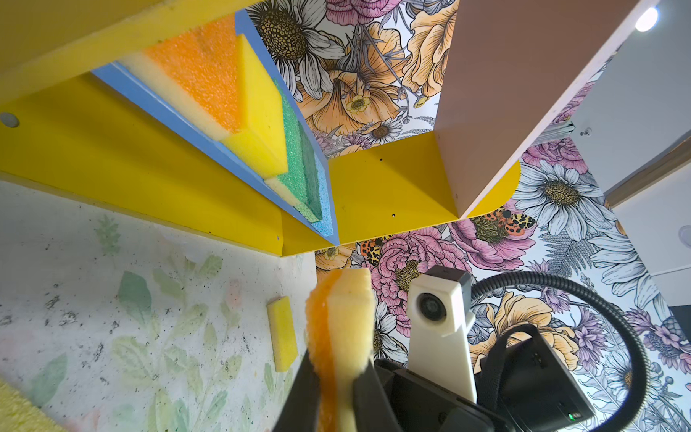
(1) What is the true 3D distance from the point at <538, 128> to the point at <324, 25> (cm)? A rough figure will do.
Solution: about 45 cm
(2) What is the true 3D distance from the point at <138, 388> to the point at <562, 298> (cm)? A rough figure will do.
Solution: about 97 cm
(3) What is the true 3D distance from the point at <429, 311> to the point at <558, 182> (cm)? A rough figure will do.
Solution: about 96 cm
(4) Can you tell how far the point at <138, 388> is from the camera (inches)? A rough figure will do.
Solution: about 9 in
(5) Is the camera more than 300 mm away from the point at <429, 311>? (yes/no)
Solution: no
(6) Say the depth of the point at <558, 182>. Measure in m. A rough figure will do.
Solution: about 0.87 m
